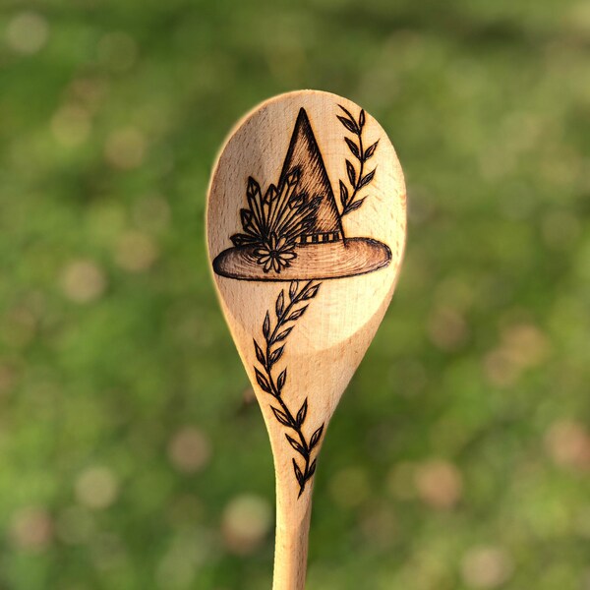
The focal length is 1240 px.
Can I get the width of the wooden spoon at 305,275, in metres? Probably around 0.055m.
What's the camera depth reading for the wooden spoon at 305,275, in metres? The wooden spoon at 305,275 sits about 0.378m away.
